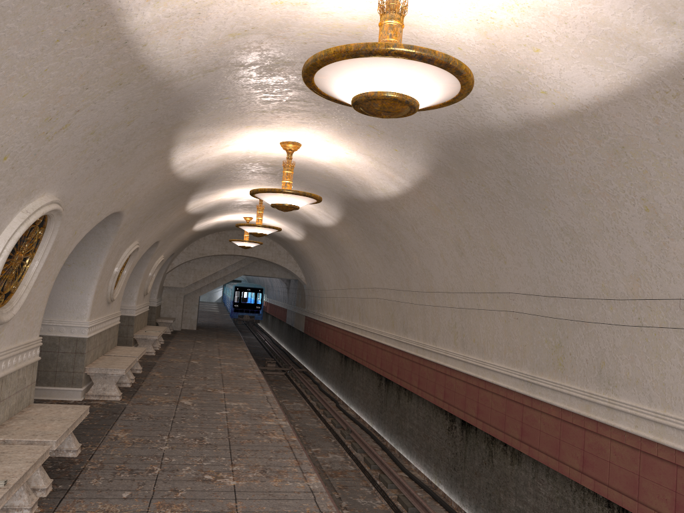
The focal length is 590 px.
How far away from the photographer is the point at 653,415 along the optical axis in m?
5.01

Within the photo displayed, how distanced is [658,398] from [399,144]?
380cm

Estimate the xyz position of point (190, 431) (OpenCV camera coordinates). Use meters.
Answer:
(-2.03, 2.33, 7.90)

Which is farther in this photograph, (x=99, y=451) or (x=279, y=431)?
(x=279, y=431)

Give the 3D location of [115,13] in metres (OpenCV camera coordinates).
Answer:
(-1.28, -1.37, 3.35)

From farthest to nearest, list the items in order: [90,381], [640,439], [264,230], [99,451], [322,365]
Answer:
1. [322,365]
2. [264,230]
3. [90,381]
4. [99,451]
5. [640,439]

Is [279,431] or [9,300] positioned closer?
[9,300]

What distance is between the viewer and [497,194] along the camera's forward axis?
644 cm

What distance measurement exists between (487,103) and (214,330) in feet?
68.3

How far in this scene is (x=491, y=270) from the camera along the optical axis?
757cm

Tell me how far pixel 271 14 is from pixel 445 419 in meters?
7.21

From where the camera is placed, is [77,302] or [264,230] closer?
[77,302]

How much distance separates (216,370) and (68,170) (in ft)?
29.9

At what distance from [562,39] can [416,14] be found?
1.01m

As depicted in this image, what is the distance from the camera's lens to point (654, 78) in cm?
371

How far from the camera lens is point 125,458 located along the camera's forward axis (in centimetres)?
650

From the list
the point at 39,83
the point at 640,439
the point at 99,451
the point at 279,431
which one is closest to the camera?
the point at 39,83

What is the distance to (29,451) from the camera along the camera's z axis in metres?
4.85

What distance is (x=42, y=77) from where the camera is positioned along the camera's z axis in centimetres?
346

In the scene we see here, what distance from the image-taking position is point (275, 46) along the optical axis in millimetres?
4782

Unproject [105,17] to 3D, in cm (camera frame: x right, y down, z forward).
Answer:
(-133, -135, 333)

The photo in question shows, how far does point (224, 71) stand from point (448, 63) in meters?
2.59

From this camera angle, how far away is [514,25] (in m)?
3.97
